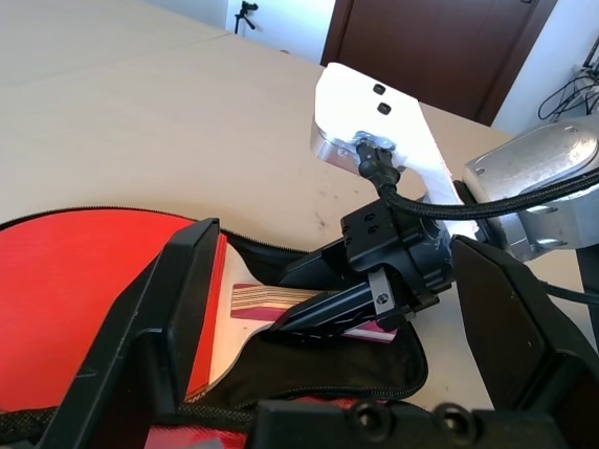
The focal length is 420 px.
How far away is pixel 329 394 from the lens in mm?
228

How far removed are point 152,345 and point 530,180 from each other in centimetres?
18.7

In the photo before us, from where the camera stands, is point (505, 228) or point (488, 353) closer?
point (488, 353)

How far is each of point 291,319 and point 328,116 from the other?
127 millimetres

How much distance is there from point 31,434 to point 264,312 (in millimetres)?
132

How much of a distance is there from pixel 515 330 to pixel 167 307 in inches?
2.92

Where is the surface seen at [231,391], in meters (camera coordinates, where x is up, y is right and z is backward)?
(-0.090, -0.036, -0.223)

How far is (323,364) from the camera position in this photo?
0.248 m

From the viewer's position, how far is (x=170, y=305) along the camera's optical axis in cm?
8.4

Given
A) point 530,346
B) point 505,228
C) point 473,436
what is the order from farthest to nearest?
point 505,228 > point 530,346 > point 473,436

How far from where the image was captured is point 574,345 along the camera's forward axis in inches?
3.07

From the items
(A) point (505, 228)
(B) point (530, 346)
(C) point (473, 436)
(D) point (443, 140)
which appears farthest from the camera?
(D) point (443, 140)

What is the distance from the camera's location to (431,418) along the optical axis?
0.059 m

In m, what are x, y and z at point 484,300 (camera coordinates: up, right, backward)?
(-0.019, 0.047, -0.105)

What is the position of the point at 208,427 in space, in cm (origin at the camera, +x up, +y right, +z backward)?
(-8.8, -3.9, -18.0)

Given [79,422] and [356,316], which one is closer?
[79,422]

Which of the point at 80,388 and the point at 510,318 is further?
the point at 510,318

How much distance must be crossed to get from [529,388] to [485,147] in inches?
23.15

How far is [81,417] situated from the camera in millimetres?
61

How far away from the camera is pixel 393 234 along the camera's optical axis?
0.710ft

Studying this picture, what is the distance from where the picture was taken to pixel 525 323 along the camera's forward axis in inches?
3.41

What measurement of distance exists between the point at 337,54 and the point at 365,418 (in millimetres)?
1898

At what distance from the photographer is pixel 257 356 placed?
0.244 metres
